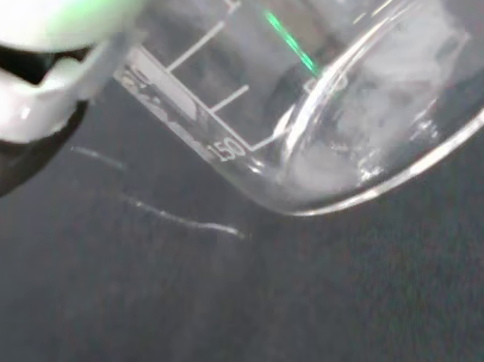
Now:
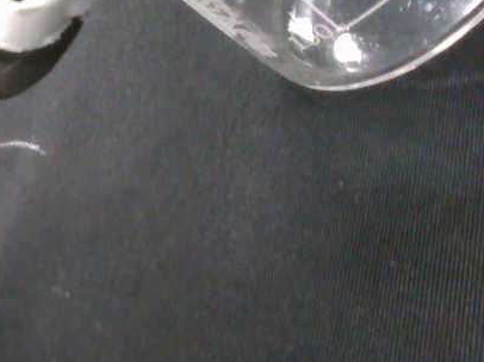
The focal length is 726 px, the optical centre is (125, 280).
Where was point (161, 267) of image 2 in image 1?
[364, 339]
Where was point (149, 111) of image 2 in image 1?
[338, 217]
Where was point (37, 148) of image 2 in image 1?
[235, 232]
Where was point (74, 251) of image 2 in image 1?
[282, 319]
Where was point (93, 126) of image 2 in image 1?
[287, 222]
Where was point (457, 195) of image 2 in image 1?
out of view
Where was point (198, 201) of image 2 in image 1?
[392, 293]
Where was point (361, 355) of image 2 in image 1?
out of view
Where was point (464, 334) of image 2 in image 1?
out of view
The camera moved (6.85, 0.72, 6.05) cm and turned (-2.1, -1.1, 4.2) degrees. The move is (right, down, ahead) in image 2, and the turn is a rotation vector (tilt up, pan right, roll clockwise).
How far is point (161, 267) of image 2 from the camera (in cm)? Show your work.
Same point in image 1: (364, 339)
Lens distortion: small
With the camera's turn undone = (364, 339) rotated by (2.1, 1.1, -4.2) degrees = (382, 294)
Disparity in x = 382 - 161 = 221 px
Pixels from centre = 382 - 125 = 257 px
Depth = (focal length · move right - pixels from centre · move ahead) / disparity = (726 · 6.85 - 257 · 6.05) / 221 = (4973.1 - 1554.85) / 221 = 3418.25 / 221 = 15.5 cm
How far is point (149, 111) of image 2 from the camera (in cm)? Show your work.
Same point in image 1: (338, 217)
Lens distortion: small
With the camera's turn undone = (338, 217) rotated by (2.1, 1.1, -4.2) degrees = (348, 174)
Disparity in x = 348 - 149 = 199 px
Pixels from centre = 348 - 125 = 223 px
Depth = (focal length · move right - pixels from centre · move ahead) / disparity = (726 · 6.85 - 223 · 6.05) / 199 = (4973.1 - 1349.15) / 199 = 3623.95 / 199 = 18.2 cm
